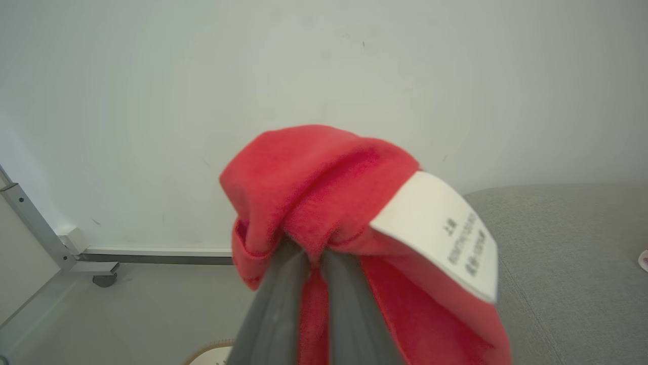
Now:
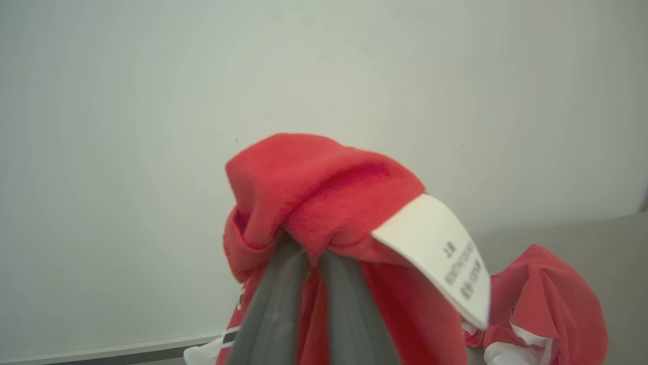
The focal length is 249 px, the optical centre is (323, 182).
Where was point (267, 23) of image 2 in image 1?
out of view
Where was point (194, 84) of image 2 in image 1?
[328, 25]
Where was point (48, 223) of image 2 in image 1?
[195, 168]
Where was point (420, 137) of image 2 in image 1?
[597, 77]
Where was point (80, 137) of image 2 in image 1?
[223, 87]
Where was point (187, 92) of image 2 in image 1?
[320, 34]
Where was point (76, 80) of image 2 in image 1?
[219, 30]
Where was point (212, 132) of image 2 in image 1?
[341, 77]
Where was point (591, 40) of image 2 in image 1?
out of view
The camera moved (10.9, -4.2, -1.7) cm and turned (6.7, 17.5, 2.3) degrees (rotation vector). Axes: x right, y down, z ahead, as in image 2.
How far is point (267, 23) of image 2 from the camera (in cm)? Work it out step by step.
Same point in image 1: out of view, so can't triangulate
Depth by eye ≈ 46.0 cm
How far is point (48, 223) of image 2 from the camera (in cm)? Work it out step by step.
Same point in image 1: (195, 168)
Lens distortion: too large to triangulate
Depth by eye ≈ 52.1 cm
